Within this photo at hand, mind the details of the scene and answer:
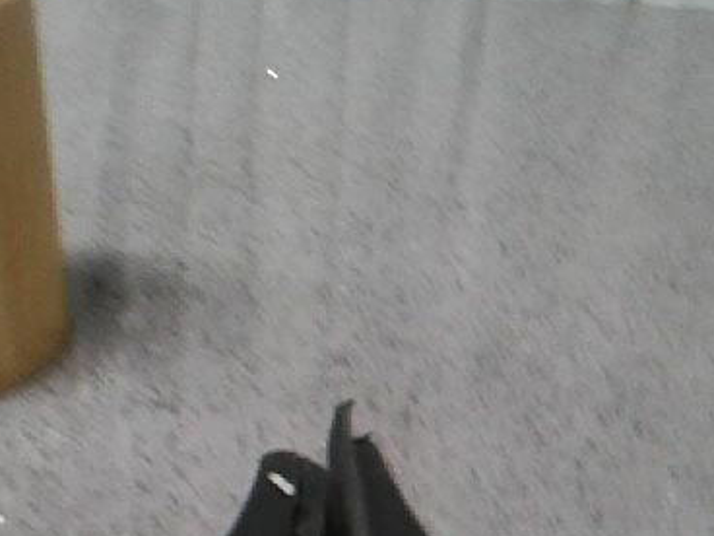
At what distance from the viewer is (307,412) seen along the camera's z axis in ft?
1.00

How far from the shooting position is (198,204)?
427mm

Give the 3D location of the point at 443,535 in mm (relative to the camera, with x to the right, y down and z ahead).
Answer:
(23, 73, 265)

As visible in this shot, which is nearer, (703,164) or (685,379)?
(685,379)

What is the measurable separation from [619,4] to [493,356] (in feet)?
1.60

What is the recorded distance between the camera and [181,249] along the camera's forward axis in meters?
0.39

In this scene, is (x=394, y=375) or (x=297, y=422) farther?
(x=394, y=375)

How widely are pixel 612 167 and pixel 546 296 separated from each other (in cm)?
13.3

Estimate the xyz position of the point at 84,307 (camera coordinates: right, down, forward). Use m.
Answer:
(-0.102, 0.015, 0.352)

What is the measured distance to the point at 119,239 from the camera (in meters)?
0.40

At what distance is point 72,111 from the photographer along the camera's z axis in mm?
515

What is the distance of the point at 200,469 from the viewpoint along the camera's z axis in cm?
28.1

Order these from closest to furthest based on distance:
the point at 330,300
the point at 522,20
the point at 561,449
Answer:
the point at 561,449, the point at 330,300, the point at 522,20

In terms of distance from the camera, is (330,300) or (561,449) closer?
(561,449)

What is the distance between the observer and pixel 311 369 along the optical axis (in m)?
0.33

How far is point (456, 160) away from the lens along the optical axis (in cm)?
47.9

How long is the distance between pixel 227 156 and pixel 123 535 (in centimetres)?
25.0

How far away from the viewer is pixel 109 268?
376 mm

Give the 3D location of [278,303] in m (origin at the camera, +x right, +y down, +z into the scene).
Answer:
(-0.030, 0.014, 0.359)

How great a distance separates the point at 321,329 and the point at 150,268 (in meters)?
0.08

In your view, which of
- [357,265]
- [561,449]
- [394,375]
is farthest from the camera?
[357,265]

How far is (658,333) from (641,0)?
46.1 centimetres

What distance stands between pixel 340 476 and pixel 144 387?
0.22 m
